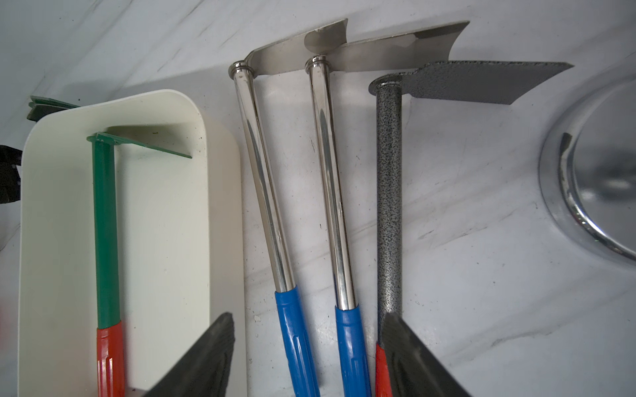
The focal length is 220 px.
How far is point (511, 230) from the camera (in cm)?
20.7
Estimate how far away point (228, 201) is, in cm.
23.0
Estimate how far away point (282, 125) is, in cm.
26.7
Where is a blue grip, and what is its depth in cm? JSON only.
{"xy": [288, 299], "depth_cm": 23.5}
